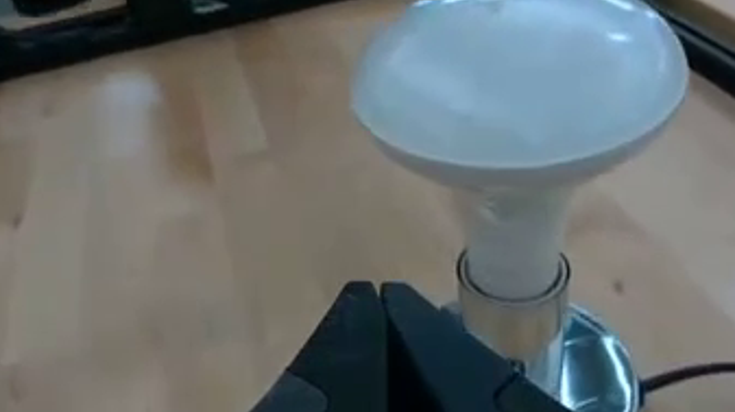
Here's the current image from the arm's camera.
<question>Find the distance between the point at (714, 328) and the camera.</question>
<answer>Looks like 33.2cm.</answer>
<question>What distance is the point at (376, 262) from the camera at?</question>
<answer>I'd estimate 38.6cm.</answer>
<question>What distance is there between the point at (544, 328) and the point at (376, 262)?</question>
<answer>Roughly 14.3cm in a straight line.</answer>
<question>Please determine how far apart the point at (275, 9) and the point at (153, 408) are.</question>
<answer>About 44.1cm.</answer>
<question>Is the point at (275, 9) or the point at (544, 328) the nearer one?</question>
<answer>It looks like the point at (544, 328) is nearer.</answer>
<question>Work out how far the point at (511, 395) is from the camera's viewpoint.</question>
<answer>It's 7.2cm away.</answer>
